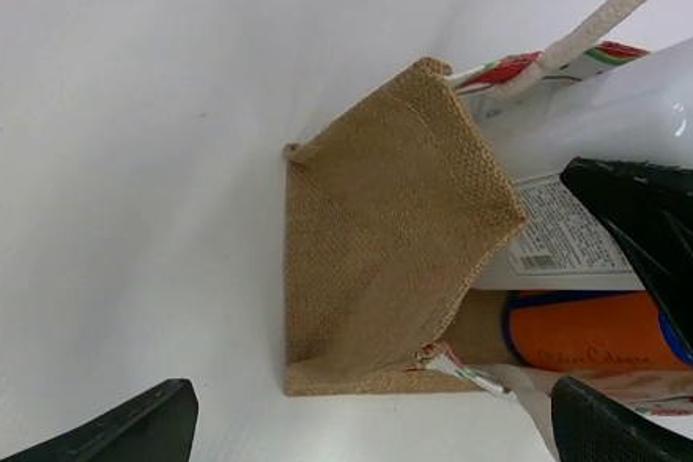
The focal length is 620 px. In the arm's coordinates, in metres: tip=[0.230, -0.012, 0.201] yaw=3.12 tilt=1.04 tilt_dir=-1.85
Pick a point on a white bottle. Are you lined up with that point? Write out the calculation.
White bottle: at (665, 108)
Where the gripper would land, going straight down: (227, 391)
Offset right in the picture ≈ 0.085 m
Offset up in the picture ≈ 0.080 m
Picture right, in the arm's axes = (cos(yaw), sin(yaw)) = (cos(3.12), sin(3.12)) = (-1.000, 0.022)
Picture up, in the arm's axes = (-sin(yaw), cos(yaw)) = (-0.022, -1.000)
Move = offset right × picture right + offset up × picture up = 0.085 × (-1.000, 0.022) + 0.080 × (-0.022, -1.000) = (-0.087, -0.078) m
Goal = tip + move = (0.230, -0.012) + (-0.087, -0.078) = (0.143, -0.090) m
Distance to move = √((-0.087)² + (-0.078)²) = 0.117 m
Lined up (within 0.02 m)? 0.117 ≥ 0.02, so no
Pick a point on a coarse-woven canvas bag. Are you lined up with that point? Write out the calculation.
Coarse-woven canvas bag: at (403, 204)
Where the gripper would land, going straight down: (227, 391)
Offset right in the picture ≈ 0.060 m
Offset up in the picture ≈ 0.082 m
Picture right, in the arm's axes = (cos(yaw), sin(yaw)) = (cos(3.12), sin(3.12)) = (-1.000, 0.022)
Picture up, in the arm's axes = (-sin(yaw), cos(yaw)) = (-0.022, -1.000)
Move = offset right × picture right + offset up × picture up = 0.060 × (-1.000, 0.022) + 0.082 × (-0.022, -1.000) = (-0.062, -0.081) m
Goal = tip + move = (0.230, -0.012) + (-0.062, -0.081) = (0.168, -0.093) m
Distance to move = √((-0.062)² + (-0.081)²) = 0.102 m
Lined up (within 0.02 m)? 0.102 ≥ 0.02, so no
